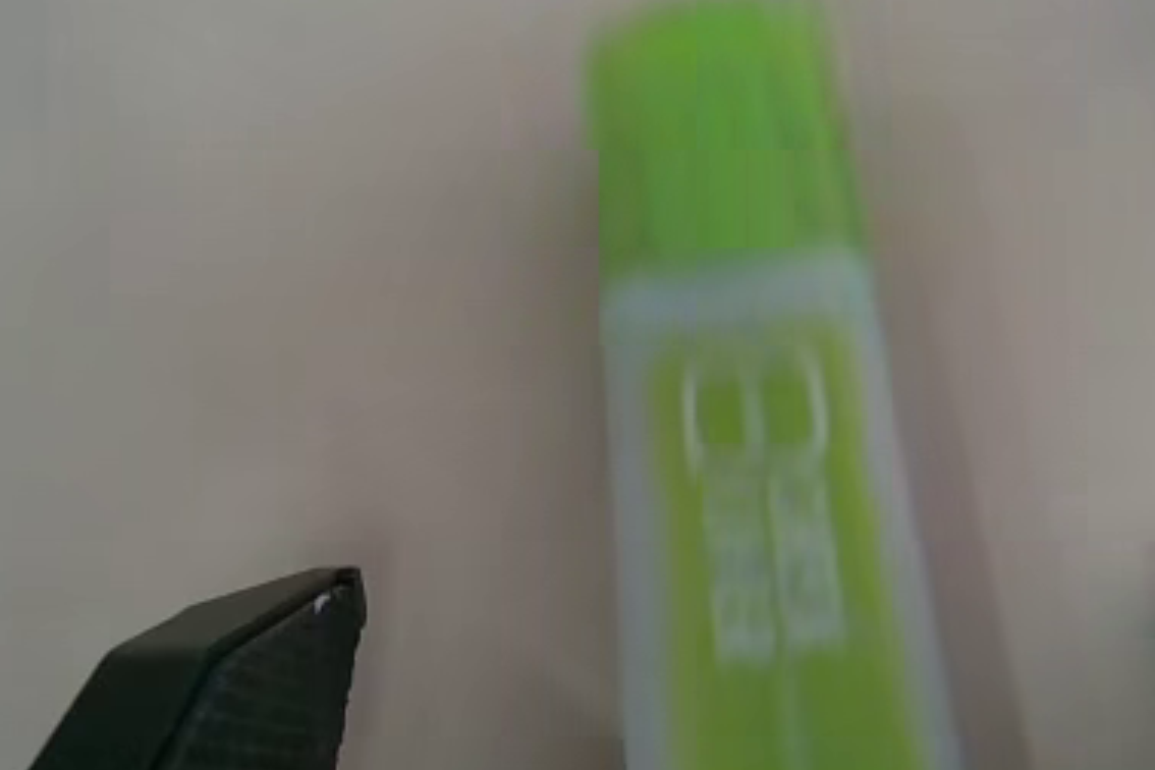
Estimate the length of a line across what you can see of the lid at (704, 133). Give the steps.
Physical span ~ 2.3 cm
Opposite edges: (596, 147), (842, 116)
Apparent span = sqrt((842 - 596)**2 + (147 - 116)**2) = 248 px
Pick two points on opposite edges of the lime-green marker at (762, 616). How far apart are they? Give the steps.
Physical span ~ 2.3 cm
Opposite edges: (625, 626), (927, 606)
Apparent span = sqrt((927 - 625)**2 + (626 - 606)**2) = 303 px
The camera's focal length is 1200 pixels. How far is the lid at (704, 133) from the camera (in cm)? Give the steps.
Depth = focal length * physical span / apparent span = 1200 * 2.3 / 248 = 11.1 cm
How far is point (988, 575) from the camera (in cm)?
10.7
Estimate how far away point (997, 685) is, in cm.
10.3
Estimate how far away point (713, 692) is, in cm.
8.9
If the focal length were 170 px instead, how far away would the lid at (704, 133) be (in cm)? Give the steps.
Depth = focal length * physical span / apparent span = 170 * 2.3 / 248 = 1.6 cm
